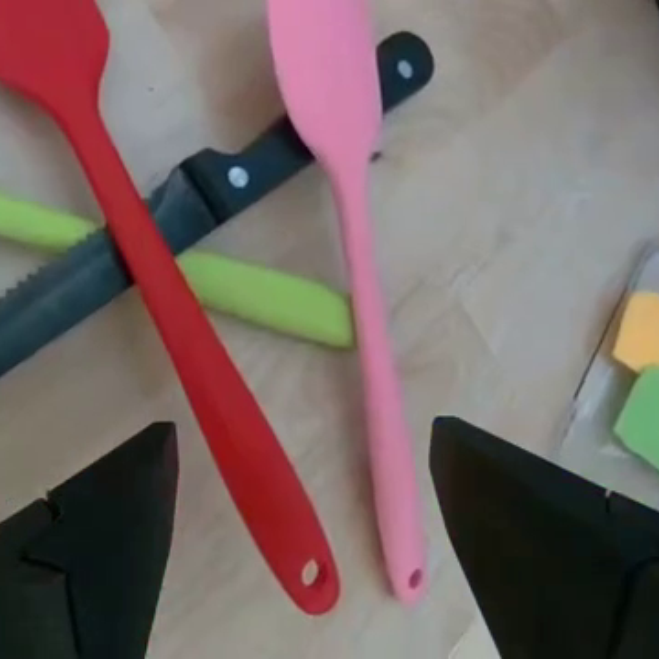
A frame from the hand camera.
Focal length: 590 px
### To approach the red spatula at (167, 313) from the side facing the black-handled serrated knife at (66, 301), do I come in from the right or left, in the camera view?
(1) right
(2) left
2

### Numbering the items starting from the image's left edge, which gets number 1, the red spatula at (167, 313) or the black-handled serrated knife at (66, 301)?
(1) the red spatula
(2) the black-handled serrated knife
2

